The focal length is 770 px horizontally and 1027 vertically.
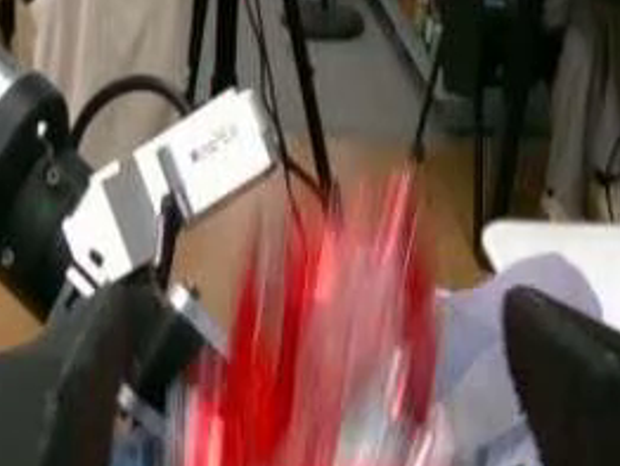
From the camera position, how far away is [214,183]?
27.0cm

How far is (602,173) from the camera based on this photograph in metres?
2.025

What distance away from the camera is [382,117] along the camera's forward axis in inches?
113.76

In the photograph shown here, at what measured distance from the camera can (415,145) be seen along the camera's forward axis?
8.724 feet

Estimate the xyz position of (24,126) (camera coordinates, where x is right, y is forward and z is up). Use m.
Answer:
(-0.106, 0.278, 0.029)

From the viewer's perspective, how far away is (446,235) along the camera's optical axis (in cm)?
230.6

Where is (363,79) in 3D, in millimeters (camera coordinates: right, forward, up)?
(200, 3145, 453)

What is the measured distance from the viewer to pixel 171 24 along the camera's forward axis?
3.364 ft

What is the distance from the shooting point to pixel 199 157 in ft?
0.882

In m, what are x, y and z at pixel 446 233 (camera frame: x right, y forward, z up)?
(0.391, 2.307, -0.005)

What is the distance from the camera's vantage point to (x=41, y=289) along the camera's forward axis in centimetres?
28.2

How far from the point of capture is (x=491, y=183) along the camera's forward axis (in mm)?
2320

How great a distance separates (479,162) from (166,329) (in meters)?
2.007
